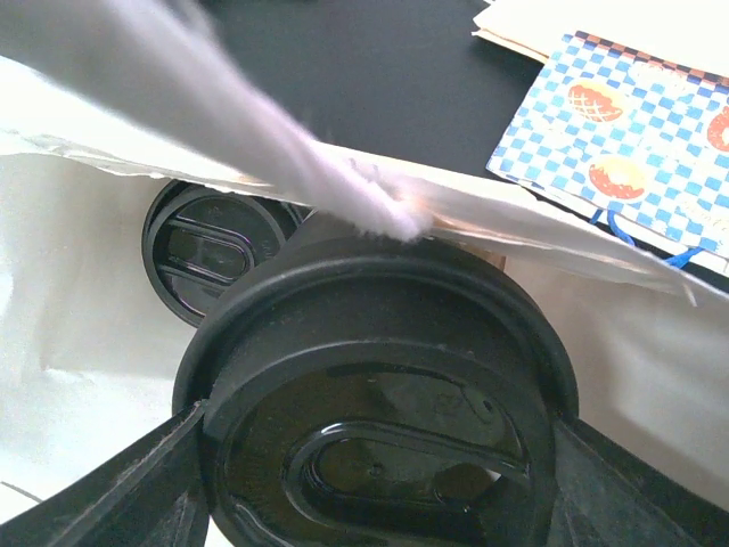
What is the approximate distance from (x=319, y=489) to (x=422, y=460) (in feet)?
0.073

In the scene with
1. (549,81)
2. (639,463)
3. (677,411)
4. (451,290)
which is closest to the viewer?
(639,463)

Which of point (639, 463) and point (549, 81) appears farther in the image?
point (549, 81)

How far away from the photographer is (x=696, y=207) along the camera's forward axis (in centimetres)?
34.8

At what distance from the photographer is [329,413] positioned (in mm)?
83

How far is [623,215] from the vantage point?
353 mm

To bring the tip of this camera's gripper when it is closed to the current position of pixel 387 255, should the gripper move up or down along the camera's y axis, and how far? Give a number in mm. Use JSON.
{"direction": "up", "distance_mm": 37}

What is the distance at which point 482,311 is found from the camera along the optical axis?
0.087 m

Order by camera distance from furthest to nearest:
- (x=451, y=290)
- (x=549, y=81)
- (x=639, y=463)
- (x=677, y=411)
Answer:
(x=549, y=81) → (x=677, y=411) → (x=451, y=290) → (x=639, y=463)

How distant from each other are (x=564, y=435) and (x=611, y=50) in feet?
1.473

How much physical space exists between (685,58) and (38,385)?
1.859 ft

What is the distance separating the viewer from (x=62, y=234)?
0.355 m

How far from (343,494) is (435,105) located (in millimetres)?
404

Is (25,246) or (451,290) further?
(25,246)

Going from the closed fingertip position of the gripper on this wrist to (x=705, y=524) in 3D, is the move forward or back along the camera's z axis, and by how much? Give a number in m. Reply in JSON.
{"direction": "back", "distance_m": 0.043}

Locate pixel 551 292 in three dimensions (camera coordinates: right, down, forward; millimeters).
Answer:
(150, 14, 348)

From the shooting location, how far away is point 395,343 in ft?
0.244

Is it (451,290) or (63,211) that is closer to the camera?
(451,290)

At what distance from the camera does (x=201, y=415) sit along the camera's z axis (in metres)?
0.089

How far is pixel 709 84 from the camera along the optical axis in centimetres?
38.2

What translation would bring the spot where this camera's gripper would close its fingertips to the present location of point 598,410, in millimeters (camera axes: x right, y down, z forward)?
(164, 62, 213)

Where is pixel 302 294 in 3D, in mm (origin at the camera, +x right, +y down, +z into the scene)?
(-11, 4, 87)

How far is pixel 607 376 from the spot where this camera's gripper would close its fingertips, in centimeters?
28.8

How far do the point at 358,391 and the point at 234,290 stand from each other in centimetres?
3.3

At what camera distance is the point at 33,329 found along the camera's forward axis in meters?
0.322

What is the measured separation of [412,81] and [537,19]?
0.471 feet

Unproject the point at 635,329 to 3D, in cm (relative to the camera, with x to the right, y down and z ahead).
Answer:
(20.9, 4.2, 33.6)
